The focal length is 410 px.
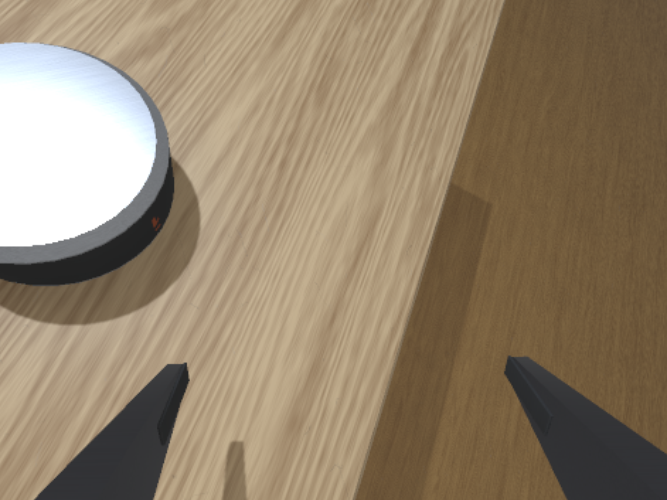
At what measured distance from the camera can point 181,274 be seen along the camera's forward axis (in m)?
0.17

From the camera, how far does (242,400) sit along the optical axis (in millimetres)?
156

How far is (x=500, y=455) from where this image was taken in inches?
37.70

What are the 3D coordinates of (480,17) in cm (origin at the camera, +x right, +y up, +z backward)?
(9.7, 15.3, -28.0)

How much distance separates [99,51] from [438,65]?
18.3cm

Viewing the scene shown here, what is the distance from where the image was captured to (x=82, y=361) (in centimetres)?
14.5

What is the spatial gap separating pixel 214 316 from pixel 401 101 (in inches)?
6.16

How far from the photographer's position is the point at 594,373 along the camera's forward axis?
1114mm

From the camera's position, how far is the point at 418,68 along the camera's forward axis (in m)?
0.25

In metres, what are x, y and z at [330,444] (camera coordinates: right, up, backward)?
(-0.001, -0.077, -0.160)

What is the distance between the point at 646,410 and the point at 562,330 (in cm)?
30.8

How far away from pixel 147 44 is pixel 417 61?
0.15m

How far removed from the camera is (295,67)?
22.0 cm

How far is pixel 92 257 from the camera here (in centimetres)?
13.6
